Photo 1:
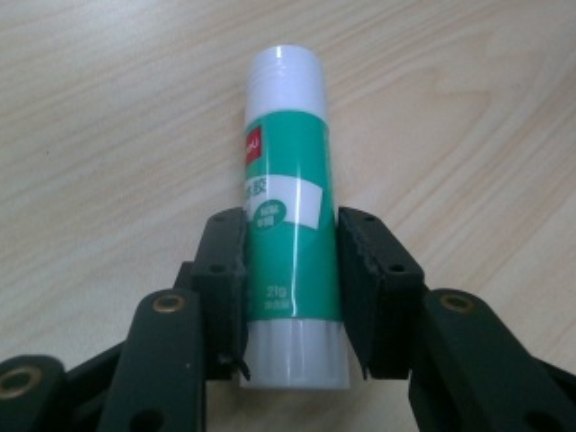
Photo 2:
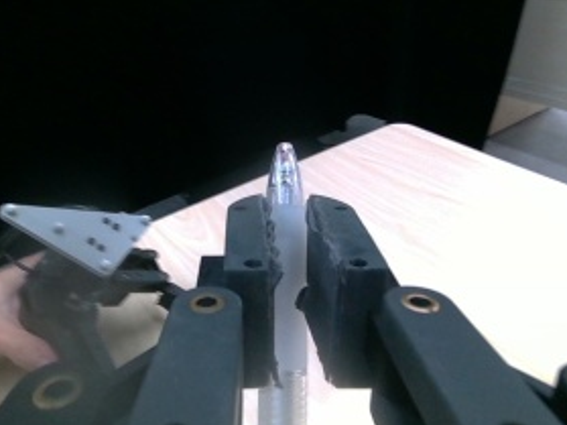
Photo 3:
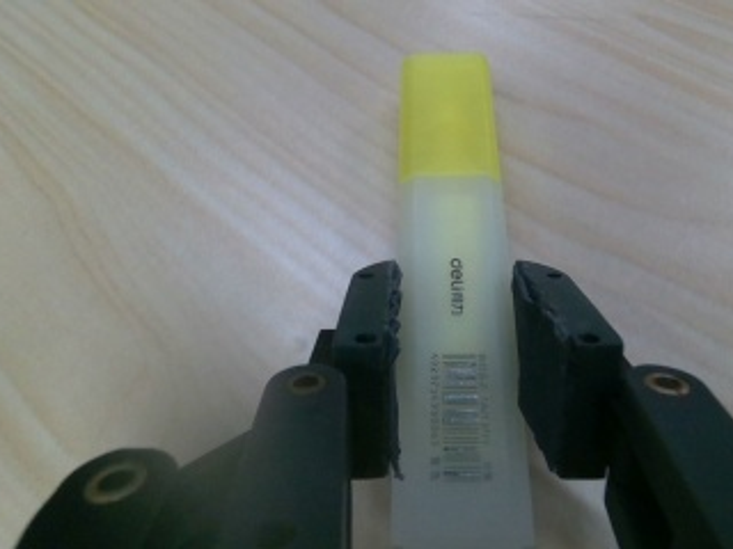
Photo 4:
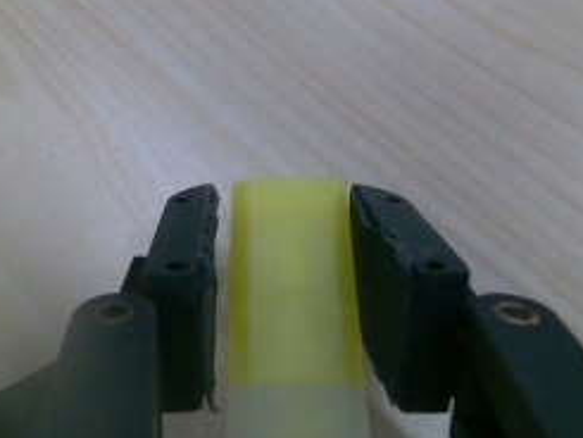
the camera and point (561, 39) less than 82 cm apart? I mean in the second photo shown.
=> No.
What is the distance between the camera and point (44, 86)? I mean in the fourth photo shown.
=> Around 12.8 cm.
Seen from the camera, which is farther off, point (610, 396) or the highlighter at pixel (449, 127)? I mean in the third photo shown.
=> The highlighter at pixel (449, 127).
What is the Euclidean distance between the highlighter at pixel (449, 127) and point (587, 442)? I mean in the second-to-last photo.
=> Around 7.5 cm.
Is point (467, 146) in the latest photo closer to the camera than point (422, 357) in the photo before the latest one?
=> No.
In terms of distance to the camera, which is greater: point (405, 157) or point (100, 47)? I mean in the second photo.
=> Point (100, 47).
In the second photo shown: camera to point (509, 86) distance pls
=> Around 170.3 cm.
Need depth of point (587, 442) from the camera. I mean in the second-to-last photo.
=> Around 7.1 cm.
